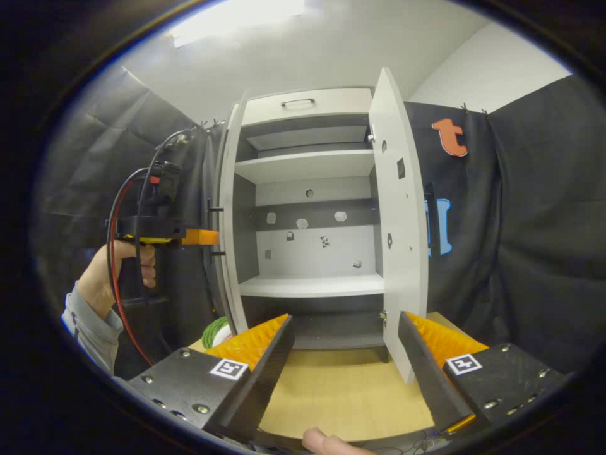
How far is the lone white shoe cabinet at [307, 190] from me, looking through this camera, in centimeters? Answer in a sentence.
The distance from the camera to the lone white shoe cabinet at [307, 190] is 87.3 centimeters.
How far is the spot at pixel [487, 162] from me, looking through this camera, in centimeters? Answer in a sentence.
The distance from the camera to the spot at pixel [487, 162] is 69.7 centimeters.
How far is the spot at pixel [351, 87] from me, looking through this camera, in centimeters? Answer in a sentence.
The distance from the camera to the spot at pixel [351, 87] is 57.6 centimeters.
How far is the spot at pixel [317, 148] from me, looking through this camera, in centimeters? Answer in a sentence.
The distance from the camera to the spot at pixel [317, 148] is 81.5 centimeters.
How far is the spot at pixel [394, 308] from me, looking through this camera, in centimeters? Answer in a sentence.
The distance from the camera to the spot at pixel [394, 308] is 42.5 centimeters.
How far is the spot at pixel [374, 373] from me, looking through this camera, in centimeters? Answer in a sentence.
The distance from the camera to the spot at pixel [374, 373] is 49.1 centimeters.
